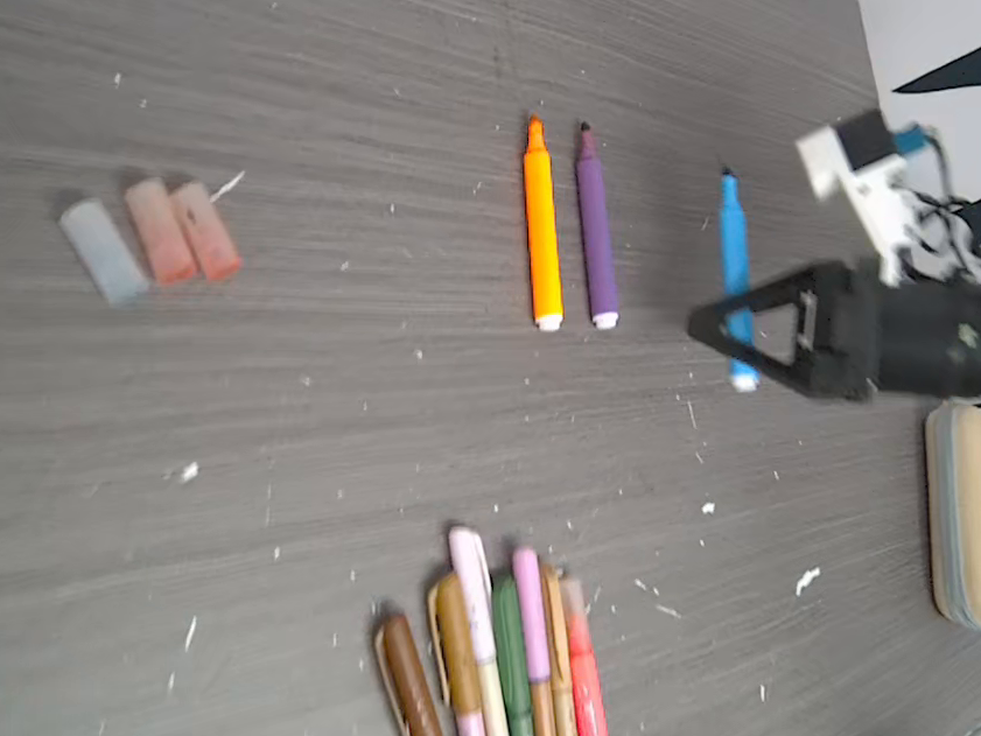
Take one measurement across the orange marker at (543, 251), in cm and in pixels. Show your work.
True span ≈ 12.1 cm
Edge pixels: (532, 117), (550, 331)
Apparent span = √((550 - 532)² + (331 - 117)²) = 215 px
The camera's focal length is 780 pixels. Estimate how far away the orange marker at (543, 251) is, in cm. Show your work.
Distance from the camera = focal length × true span / apparent span = 780 × 12.1 / 215 = 43.9 cm
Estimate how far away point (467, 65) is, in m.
0.45
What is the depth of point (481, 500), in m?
0.40
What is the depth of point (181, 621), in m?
0.30
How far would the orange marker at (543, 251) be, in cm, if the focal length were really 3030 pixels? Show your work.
Distance from the camera = focal length × true span / apparent span = 3030 × 12.1 / 215 = 170.5 cm
